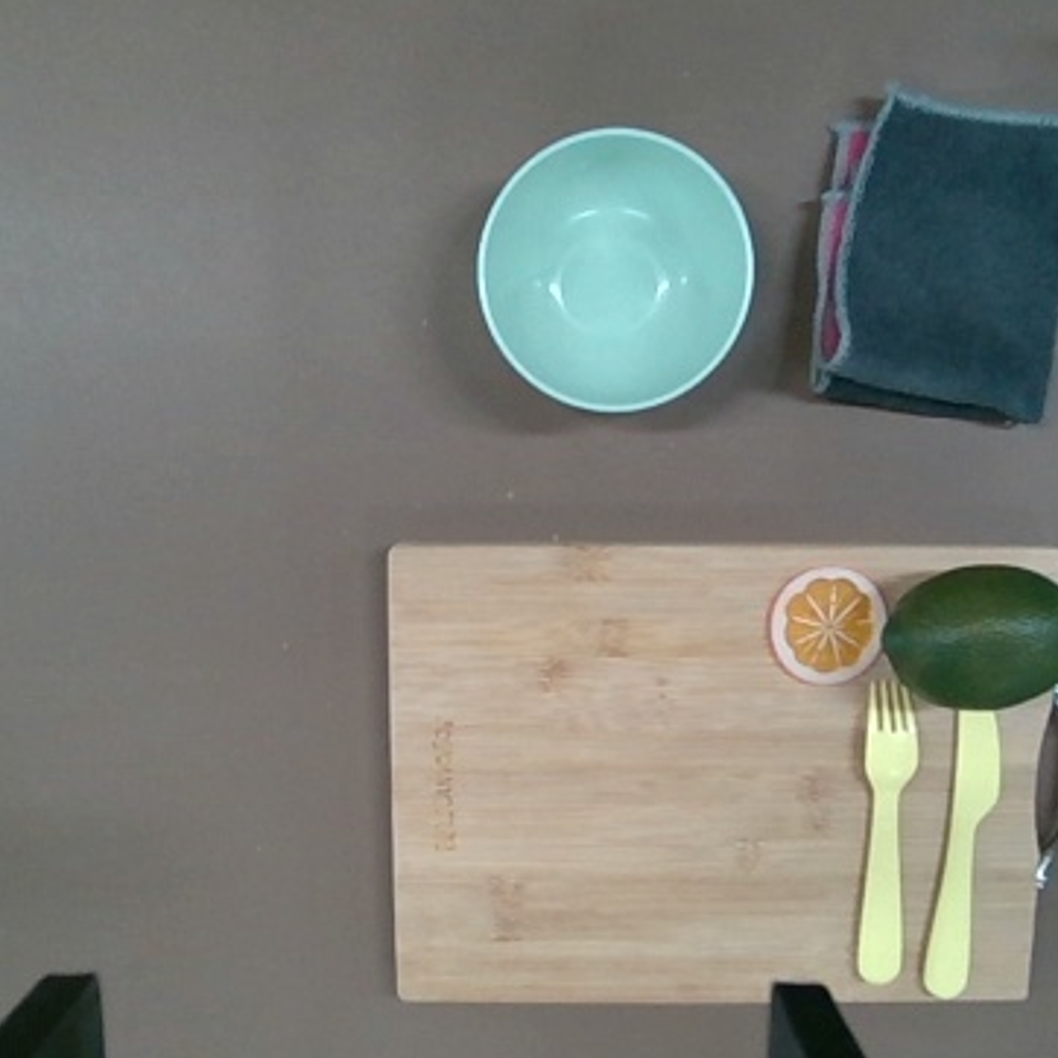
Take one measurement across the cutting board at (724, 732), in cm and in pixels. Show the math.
Real size ~ 23.6 cm
Endpoints: (724, 547), (724, 1001)
Size in the image = 1001 - 547 = 454 px
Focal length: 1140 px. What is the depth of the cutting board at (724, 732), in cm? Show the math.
Depth = focal length * real size / size in the image = 1140 * 23.6 / 454 = 59.3 cm
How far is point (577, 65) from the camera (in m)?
0.530
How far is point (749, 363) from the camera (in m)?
0.549
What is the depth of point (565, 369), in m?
0.526
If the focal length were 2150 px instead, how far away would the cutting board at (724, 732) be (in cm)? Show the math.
Depth = focal length * real size / size in the image = 2150 * 23.6 / 454 = 111.8 cm
